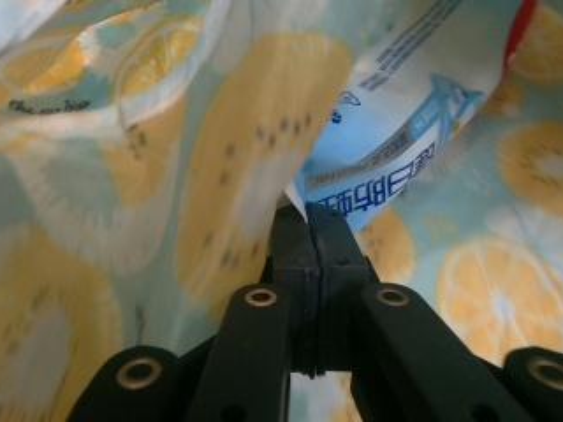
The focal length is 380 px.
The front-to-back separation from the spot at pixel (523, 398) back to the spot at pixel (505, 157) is 4 in.
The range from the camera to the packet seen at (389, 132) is 4 in.
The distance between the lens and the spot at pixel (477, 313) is 5 in.
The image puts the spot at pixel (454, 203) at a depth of 6 in.
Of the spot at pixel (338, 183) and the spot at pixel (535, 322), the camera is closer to the spot at pixel (338, 183).
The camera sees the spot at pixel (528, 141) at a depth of 6 in.
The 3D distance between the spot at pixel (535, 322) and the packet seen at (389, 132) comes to 3 in.
